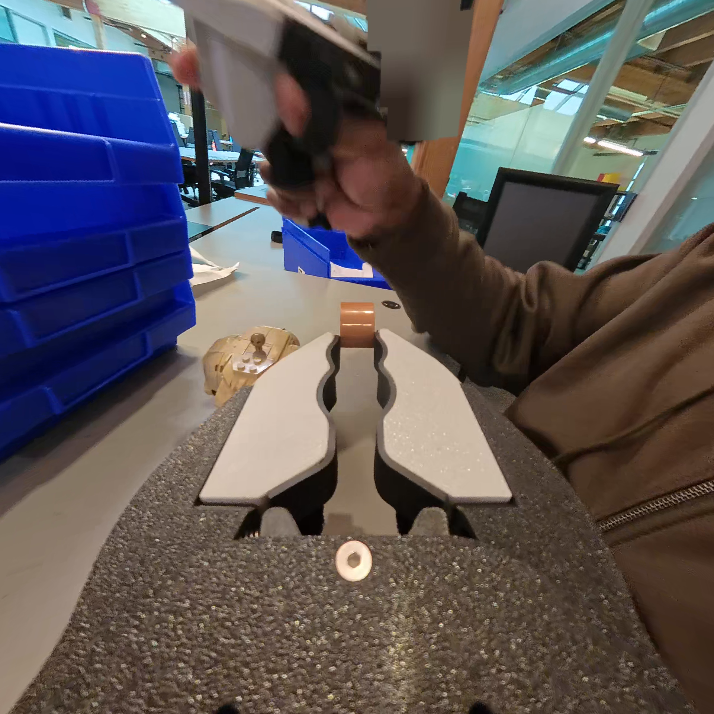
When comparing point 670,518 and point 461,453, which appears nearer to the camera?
point 461,453

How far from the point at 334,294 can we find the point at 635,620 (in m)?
0.51

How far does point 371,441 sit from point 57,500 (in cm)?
20.5

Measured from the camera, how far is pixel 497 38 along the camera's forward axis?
12.711 feet

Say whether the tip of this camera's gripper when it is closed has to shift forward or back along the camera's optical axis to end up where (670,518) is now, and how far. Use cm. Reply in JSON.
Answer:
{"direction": "forward", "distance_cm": 4.1}

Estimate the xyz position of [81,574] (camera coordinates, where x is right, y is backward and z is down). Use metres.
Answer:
(-0.137, -0.149, 0.108)

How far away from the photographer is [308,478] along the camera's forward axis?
68 mm

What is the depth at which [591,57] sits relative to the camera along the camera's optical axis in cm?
325.1

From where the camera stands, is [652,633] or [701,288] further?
[701,288]

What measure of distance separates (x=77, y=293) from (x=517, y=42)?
5117 millimetres

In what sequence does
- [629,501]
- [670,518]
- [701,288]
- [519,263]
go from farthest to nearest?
[519,263]
[701,288]
[629,501]
[670,518]

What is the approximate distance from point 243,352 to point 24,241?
121mm

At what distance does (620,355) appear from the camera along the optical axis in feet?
0.90

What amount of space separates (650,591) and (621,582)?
0.20 metres

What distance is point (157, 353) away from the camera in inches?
11.41

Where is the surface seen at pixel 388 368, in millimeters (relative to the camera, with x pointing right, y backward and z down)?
(10, -101, 4)

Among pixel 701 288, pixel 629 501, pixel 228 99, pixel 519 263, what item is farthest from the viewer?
pixel 519 263

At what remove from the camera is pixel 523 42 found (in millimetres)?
3228

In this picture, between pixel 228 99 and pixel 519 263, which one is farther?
pixel 519 263

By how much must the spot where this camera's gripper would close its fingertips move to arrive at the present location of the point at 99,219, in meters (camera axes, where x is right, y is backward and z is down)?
(-0.163, -0.047, -0.078)

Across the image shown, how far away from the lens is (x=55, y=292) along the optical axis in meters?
0.17

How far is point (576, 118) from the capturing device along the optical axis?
2.27 meters

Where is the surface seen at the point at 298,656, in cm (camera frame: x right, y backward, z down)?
(-0.8, -4.0, 4.0)

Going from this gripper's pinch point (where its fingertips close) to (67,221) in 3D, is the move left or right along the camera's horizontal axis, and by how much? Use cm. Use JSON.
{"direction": "left", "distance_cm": 16.5}

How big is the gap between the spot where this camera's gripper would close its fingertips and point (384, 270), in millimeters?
160

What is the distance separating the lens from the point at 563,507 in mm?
62

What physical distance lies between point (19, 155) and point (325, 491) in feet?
0.68
